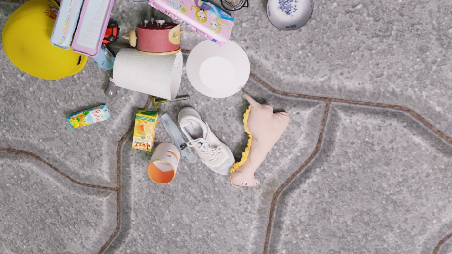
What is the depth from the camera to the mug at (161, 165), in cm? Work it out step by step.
Opposite edges: (170, 142), (157, 183)
Real size parallel to the image plane ≈ 12.5 cm
Apparent size = sqrt((170 - 157)^2 + (183 - 142)^2) = 43 px
Focal length ≈ 440 px
Depth = focal length * real size / apparent size = 440 * 12.5 / 43 = 127.9 cm
